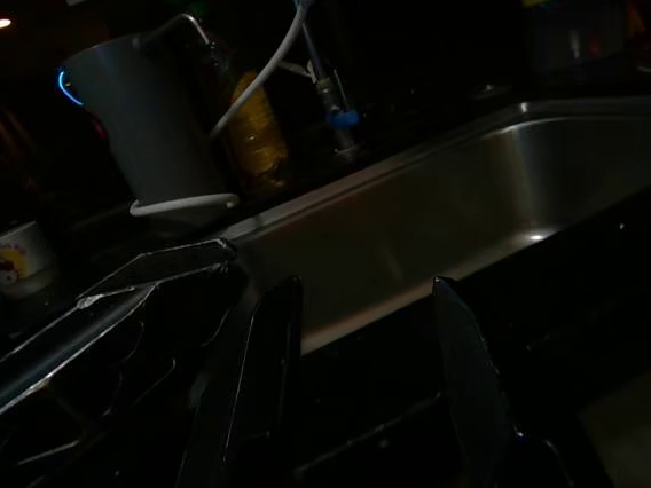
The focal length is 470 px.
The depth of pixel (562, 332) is 7.5 inches.
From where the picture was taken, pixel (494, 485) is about 2.7 inches away.
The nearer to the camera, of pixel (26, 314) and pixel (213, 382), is pixel (213, 382).
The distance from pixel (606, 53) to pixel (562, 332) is 25.4 inches.
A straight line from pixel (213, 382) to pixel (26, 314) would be 22.2 inches long.
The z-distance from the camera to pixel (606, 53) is 26.0 inches.
